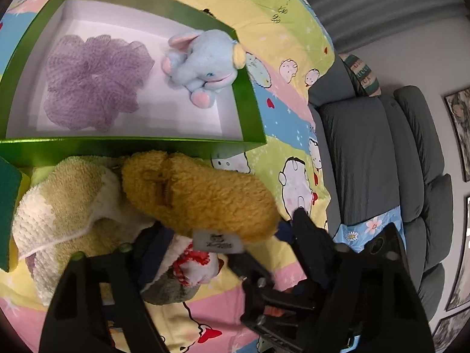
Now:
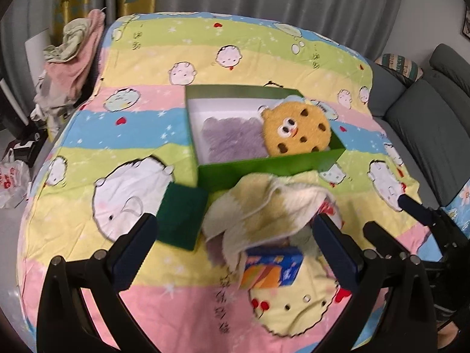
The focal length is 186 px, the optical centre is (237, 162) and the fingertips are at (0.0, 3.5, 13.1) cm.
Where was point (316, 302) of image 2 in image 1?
[173, 345]
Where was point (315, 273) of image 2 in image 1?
[171, 314]
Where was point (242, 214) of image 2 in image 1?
[53, 233]
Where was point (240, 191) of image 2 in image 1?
[51, 188]
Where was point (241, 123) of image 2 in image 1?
[117, 47]
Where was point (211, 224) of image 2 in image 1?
[20, 235]
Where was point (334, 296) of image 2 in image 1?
[197, 339]
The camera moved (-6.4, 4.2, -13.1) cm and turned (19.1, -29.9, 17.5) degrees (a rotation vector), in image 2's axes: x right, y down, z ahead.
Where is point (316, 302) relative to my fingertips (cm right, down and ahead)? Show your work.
Same point in image 1: (173, 345)
Lens distortion: too large to triangulate
Estimated depth: about 18.0 cm
Right of the camera: about 10.7 cm
Down from the camera: about 18.9 cm
Offset = (right, down, depth) - fingertips = (10.7, 18.9, 18.0) - (0.0, 3.5, 13.1) = (10.7, 15.4, 4.9) cm
Is that point where the fingertips would close? no
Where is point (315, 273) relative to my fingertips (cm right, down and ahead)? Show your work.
Same point in image 1: (171, 314)
Lens distortion: too large to triangulate
Estimated depth: about 21.3 cm
Right of the camera: about 11.1 cm
Down from the camera: about 15.9 cm
Offset = (right, down, depth) - fingertips = (11.1, 15.9, 21.3) - (0.0, 3.5, 13.1) = (11.1, 12.4, 8.2) cm
Is that point where the fingertips would close? no
